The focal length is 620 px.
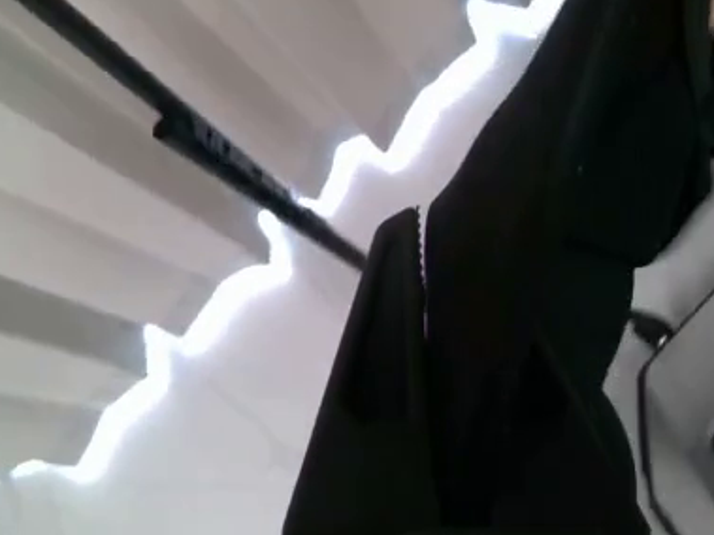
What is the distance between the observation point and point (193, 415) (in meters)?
1.27

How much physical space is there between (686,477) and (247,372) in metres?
0.82

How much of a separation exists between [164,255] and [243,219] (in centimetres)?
17.5

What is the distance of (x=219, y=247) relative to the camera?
3.987 ft

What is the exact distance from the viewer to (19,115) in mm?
855

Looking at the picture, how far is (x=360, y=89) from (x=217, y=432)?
2.417 ft

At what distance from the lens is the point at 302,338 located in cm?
122.9

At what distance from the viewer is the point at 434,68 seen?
4.222 ft

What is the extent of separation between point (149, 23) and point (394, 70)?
1.634 ft

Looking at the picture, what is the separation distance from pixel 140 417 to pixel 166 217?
472 millimetres

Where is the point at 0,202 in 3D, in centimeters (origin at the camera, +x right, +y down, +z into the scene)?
(-53.3, -9.8, 93.1)

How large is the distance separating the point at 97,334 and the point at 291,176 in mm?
495

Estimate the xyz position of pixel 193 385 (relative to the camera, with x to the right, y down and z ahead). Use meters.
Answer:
(-0.337, 0.245, 1.291)

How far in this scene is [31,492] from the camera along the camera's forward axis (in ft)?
4.48

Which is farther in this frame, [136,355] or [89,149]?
[136,355]

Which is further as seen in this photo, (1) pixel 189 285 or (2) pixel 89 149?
(1) pixel 189 285

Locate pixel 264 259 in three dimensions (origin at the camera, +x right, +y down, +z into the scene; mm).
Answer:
(-190, -17, 1299)

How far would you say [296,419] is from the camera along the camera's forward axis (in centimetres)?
118.1

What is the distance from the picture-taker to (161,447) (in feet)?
4.19

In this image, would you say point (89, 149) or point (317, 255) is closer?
point (89, 149)

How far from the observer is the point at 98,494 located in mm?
1300
